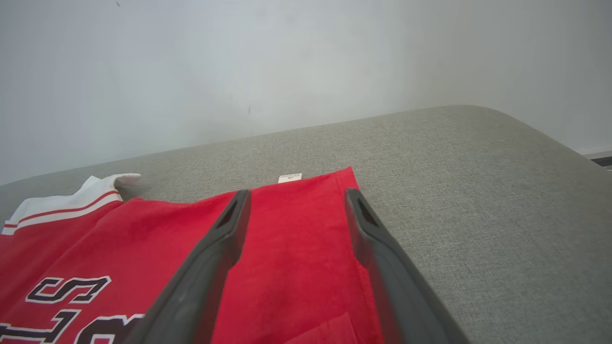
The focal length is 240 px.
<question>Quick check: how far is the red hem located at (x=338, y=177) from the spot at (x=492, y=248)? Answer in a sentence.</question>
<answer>The spot at (x=492, y=248) lies at a distance from the red hem located at (x=338, y=177) of about 5.3 inches.</answer>
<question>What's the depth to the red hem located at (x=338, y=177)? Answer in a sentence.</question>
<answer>The estimated depth of the red hem located at (x=338, y=177) from the camera is 9.2 inches.</answer>
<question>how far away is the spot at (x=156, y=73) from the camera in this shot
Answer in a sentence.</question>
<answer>The image puts the spot at (x=156, y=73) at a depth of 18.2 inches.</answer>
